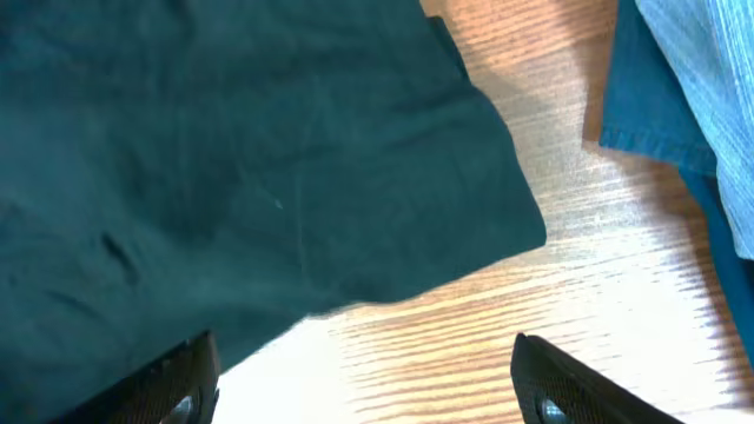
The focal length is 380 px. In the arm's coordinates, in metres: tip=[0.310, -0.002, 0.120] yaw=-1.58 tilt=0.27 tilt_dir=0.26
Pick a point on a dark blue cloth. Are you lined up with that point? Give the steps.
Dark blue cloth: at (642, 107)
Where the gripper would land: (391, 234)
Offset right in the image ≈ 0.122 m
Offset up in the image ≈ 0.070 m
Image right, in the arm's axes = (cos(yaw), sin(yaw)) = (cos(-1.58), sin(-1.58)) = (-0.009, -1.000)
Image up, in the arm's axes = (-sin(yaw), cos(yaw)) = (1.000, -0.009)
Move = offset right * image right + offset up * image up = 0.122 * (-0.009, -1.000) + 0.070 * (1.000, -0.009) = (0.069, -0.123) m
Goal = tip + move = (0.310, -0.002) + (0.069, -0.123) = (0.379, -0.125) m
Length of the move = sqrt(0.069^2 + (-0.123)^2) = 0.141 m
Lined up (within 0.02 m)? 0.141 >= 0.02, so no
